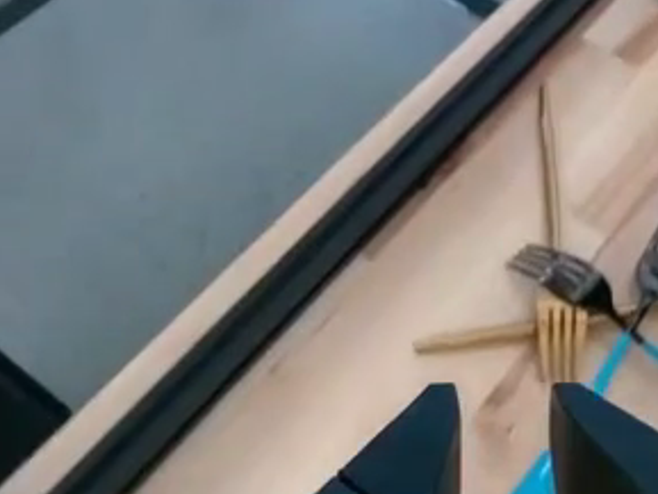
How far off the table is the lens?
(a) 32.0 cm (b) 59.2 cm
a
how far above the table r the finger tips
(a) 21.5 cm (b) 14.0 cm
a
